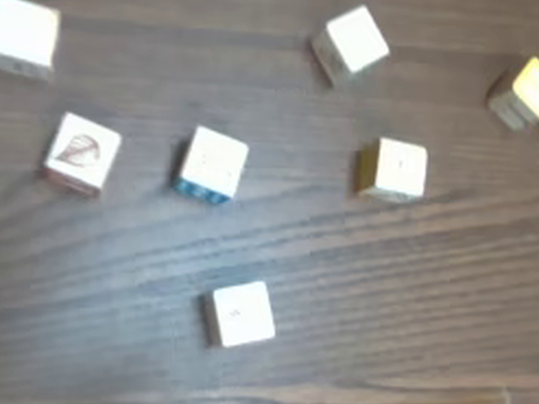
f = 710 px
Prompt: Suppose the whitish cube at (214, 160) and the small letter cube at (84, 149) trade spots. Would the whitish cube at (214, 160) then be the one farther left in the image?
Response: Yes

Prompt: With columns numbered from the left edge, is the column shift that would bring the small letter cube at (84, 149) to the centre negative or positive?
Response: Positive

